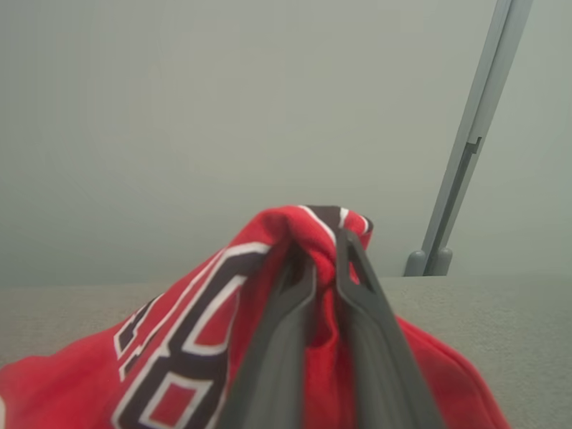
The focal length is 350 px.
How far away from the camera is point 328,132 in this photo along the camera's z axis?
60.2cm

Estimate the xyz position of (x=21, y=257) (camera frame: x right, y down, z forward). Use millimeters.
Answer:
(-438, 72, 631)

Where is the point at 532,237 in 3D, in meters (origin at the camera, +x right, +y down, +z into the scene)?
(0.592, 0.055, 0.788)

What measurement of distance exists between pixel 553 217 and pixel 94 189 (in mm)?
952

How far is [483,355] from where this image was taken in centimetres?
30.4

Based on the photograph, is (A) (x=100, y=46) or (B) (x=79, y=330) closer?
(B) (x=79, y=330)

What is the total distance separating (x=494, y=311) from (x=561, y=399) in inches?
4.56

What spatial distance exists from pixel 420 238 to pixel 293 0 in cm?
51.3

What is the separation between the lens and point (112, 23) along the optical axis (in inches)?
19.40

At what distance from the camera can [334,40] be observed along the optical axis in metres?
0.54

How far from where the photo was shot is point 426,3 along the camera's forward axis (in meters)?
0.53

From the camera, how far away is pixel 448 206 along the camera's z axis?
2.360ft

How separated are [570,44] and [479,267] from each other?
50.1 centimetres

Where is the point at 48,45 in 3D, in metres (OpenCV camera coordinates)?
(-0.314, -0.224, 0.495)

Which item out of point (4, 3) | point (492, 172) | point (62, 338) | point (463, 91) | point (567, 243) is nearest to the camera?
point (62, 338)

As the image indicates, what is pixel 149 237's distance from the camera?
2.123ft

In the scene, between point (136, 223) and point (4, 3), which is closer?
point (4, 3)

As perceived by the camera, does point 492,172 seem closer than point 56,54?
No

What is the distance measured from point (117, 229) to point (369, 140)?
458mm

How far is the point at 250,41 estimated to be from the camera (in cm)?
52.5

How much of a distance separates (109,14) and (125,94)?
0.10m

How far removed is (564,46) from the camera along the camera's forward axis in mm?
581

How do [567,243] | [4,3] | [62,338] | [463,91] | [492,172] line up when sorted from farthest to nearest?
[567,243] → [492,172] → [463,91] → [4,3] → [62,338]
